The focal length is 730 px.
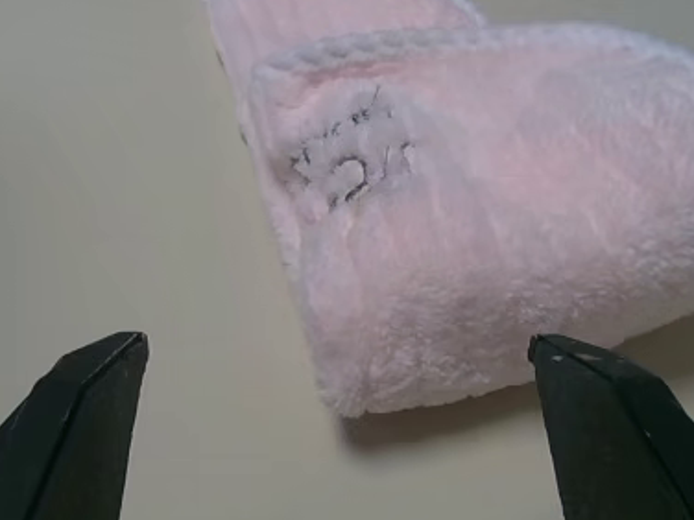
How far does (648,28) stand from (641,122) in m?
0.220

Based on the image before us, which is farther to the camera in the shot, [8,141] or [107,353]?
[8,141]

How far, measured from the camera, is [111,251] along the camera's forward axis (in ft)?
0.717

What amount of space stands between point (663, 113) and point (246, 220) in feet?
0.410

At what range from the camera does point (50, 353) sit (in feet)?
0.620

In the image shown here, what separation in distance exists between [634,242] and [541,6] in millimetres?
247

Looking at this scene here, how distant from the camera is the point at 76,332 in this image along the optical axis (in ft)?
0.638

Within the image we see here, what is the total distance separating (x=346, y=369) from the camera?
0.438 feet

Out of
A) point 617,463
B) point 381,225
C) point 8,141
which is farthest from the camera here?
point 8,141

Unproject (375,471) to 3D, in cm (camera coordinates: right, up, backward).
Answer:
(0.7, -5.1, -17.4)

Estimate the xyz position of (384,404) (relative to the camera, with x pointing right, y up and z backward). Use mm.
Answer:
(7, -27, -138)

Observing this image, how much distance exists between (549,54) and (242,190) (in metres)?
0.105

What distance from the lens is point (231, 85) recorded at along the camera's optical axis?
0.288 meters

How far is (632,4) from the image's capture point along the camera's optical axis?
0.362 metres

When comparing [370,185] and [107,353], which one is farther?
[370,185]

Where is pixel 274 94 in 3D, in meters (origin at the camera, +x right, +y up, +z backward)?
(-0.019, 0.042, -0.187)

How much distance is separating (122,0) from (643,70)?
253 mm

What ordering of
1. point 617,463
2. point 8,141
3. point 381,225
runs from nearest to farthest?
point 617,463 < point 381,225 < point 8,141

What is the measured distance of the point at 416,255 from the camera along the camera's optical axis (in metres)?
0.137

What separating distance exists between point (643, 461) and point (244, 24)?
0.839ft

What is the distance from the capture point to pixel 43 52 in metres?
0.300

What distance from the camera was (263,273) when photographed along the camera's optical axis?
217 mm

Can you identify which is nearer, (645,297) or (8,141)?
(645,297)
